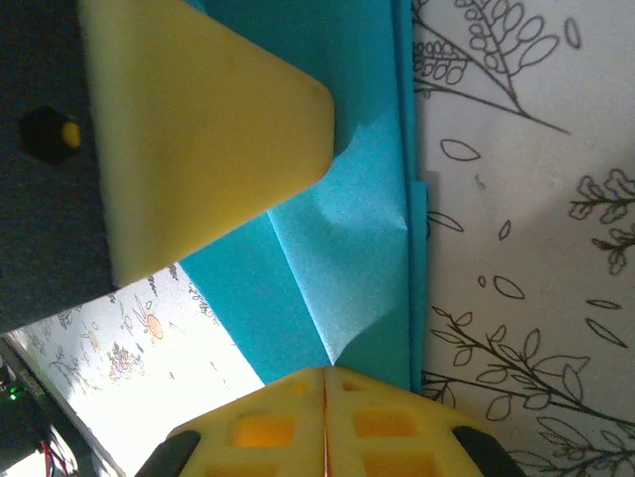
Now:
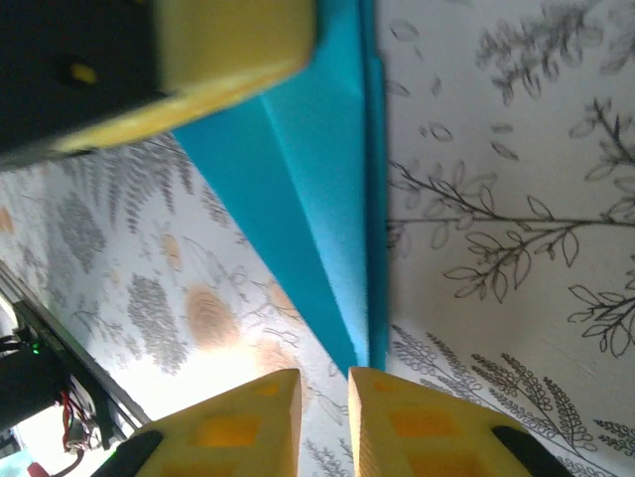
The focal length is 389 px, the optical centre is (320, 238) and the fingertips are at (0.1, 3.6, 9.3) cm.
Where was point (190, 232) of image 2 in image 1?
[175, 318]
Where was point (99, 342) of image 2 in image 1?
[80, 397]
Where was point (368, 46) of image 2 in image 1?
[410, 168]
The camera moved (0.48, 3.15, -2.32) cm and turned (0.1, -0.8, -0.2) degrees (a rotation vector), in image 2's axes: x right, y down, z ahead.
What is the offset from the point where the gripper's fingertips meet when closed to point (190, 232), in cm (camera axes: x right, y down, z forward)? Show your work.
In image 1: (175, 318)
Lens distortion: small
Without the rotation = (175, 318) rotated by (-0.1, 0.8, 0.2) degrees = (181, 318)
Disparity in y = 318 − 232 = 86 px
Pixels from centre = 318 − 238 = 80 px
Depth = (focal length × move down − pixels from centre × move ahead) ÷ disparity = (389 × 3.15 − 80 × (-2.32)) ÷ 86 = (1225.35 − (-185.6)) ÷ 86 = 1410.95 ÷ 86 = 16.4 cm
Right of the camera = (x − centre x) × depth ÷ focal length = (190 − 320) × 16.4 ÷ 389 = -5.5 cm
Down from the camera = (y − centre y) × depth ÷ focal length = (232 − 238) × 16.4 ÷ 389 = -0.3 cm
From the fingertips = (right, down, depth) − fingertips = (-5.5, -0.3, 16.4) − (0.1, 3.6, 9.3) = (-5.6, -3.9, 7.1) cm
Between the fingers? no
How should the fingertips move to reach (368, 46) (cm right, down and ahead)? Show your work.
In image 1: (410, 168)
Lens distortion: small
Without the rotation = (410, 168) rotated by (-0.1, 0.8, 0.2) degrees = (416, 169)
Disparity in y = 169 − 46 = 123 px
Pixels from centre = 169 − 238 = -69 px
Depth = (focal length × move down − pixels from centre × move ahead) ÷ disparity = (389 × 3.15 − (-69) × (-2.32)) ÷ 123 = (1225.35 − 160.08) ÷ 123 = 1065.27 ÷ 123 = 8.7 cm
Right of the camera = (x − centre x) × depth ÷ focal length = (368 − 320) × 8.7 ÷ 389 = 1.1 cm
Down from the camera = (y − centre y) × depth ÷ focal length = (46 − 238) × 8.7 ÷ 389 = -4.3 cm
From the fingertips = (right, down, depth) − fingertips = (1.1, -4.3, 8.7) − (0.1, 3.6, 9.3) = (1.0, -7.9, -0.6) cm
Between the fingers? no
